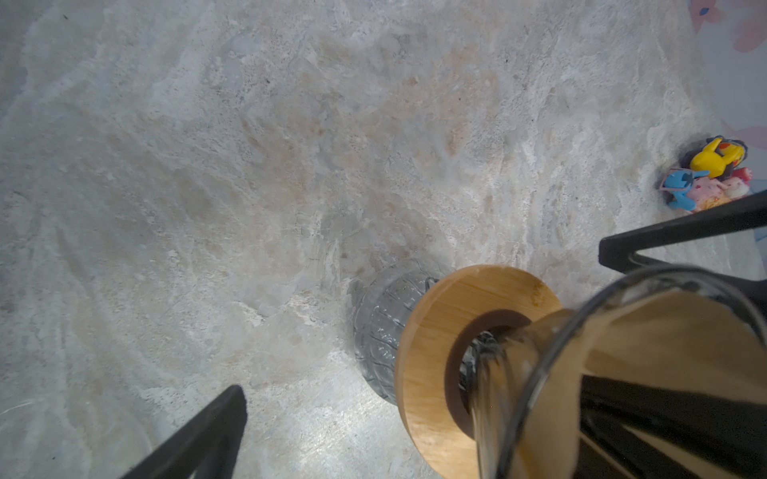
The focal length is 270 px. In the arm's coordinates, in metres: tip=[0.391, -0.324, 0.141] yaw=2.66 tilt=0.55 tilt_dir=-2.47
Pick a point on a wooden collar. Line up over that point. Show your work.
Wooden collar: pixel (436, 332)
Going straight down, the gripper lands at: (336, 317)
Offset right in the picture ≈ 0.033 m
Offset up in the picture ≈ 0.014 m, ignoring height (the point only appears below the landing spot because of the viewpoint)
Picture right, in the arm's axes = (cos(yaw), sin(yaw)) = (cos(2.66), sin(2.66)) = (-0.886, 0.463)
Picture up, in the arm's axes = (-sin(yaw), cos(yaw)) = (-0.463, -0.886)
Move = offset right × picture right + offset up × picture up = 0.033 × (-0.886, 0.463) + 0.014 × (-0.463, -0.886) = (-0.036, 0.003) m
Goal = tip + move = (0.391, -0.324) + (-0.036, 0.003) = (0.355, -0.321) m
Length of the move = √((-0.036)² + 0.003²) = 0.036 m
Lined up to begin with (within 0.02 m)? 0.036 ≥ 0.02, so no
